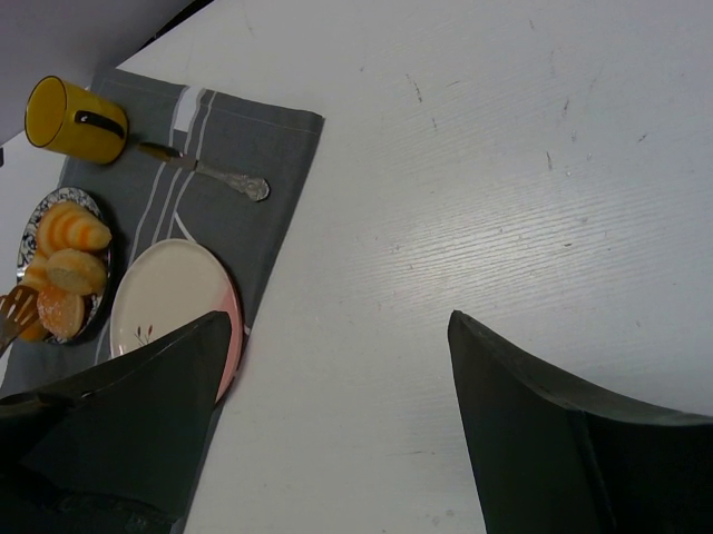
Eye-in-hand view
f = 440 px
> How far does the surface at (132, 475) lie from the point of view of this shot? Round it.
Maybe 8 centimetres.
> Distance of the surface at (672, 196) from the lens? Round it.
Depth: 31 centimetres.
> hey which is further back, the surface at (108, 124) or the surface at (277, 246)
That would be the surface at (108, 124).
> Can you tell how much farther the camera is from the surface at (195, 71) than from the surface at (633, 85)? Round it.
21 centimetres.
